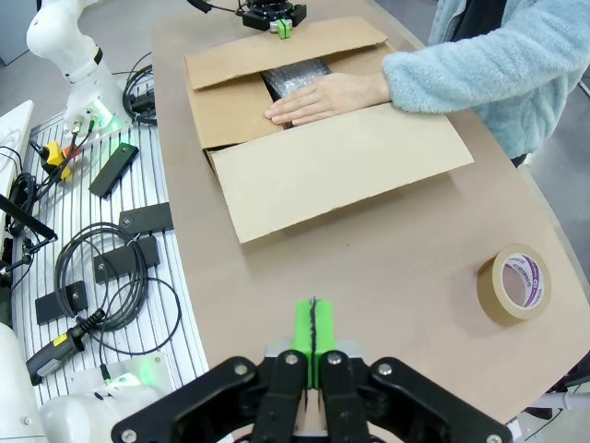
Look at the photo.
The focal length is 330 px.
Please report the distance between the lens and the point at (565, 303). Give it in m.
About 0.400m.
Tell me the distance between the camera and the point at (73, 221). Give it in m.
About 0.661m.
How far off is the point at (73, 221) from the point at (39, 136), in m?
About 0.422m.
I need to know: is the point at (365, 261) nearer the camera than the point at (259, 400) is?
No.
